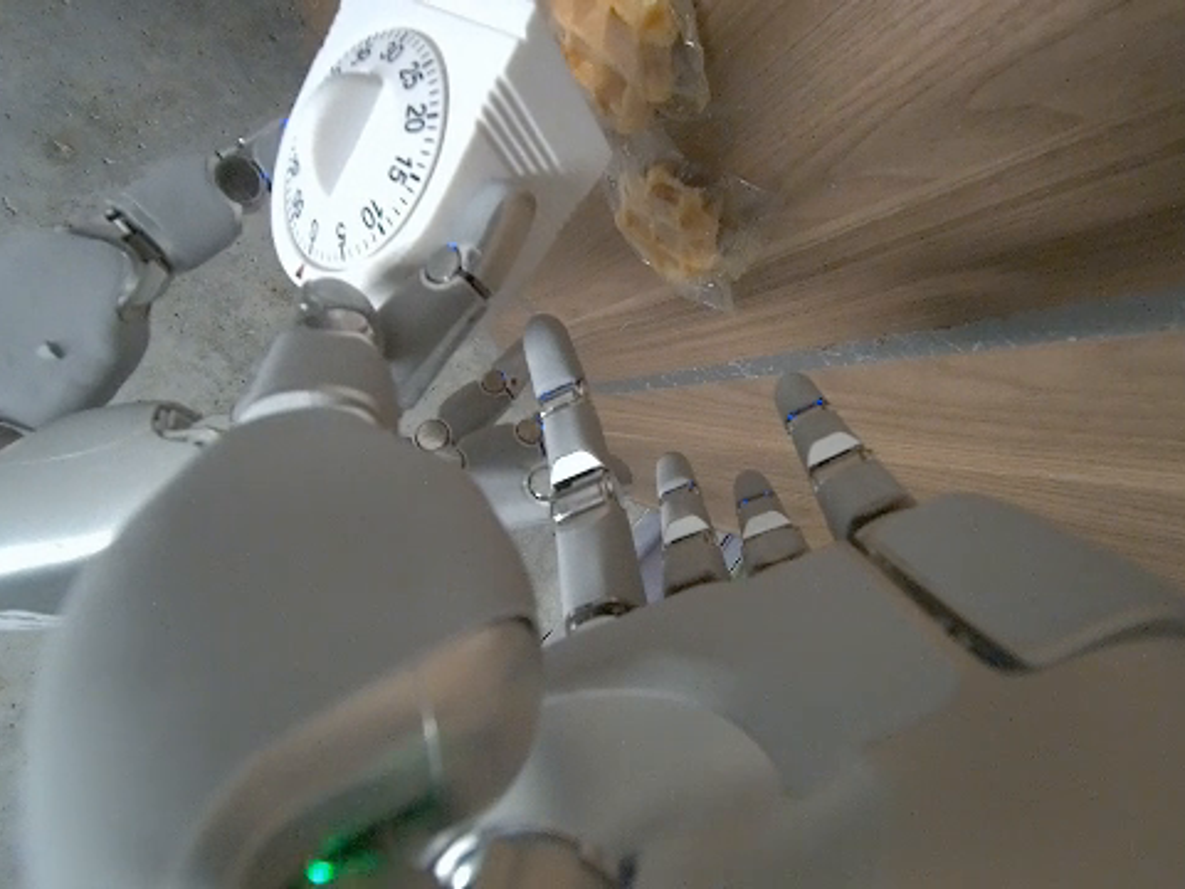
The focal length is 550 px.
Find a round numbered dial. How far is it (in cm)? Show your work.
Position in the image: (366, 132)
Edge pixels: (295, 244), (436, 50)
Size in pixels = sqrt((436 - 295)^2 + (244 - 50)^2) = 240 px
Physical size ≈ 6.4 cm
Depth = focal length * physical size / size in pixels = 550 * 6.4 / 240 = 14.7 cm
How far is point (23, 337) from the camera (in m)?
0.152
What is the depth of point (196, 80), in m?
0.810
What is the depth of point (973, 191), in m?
0.244
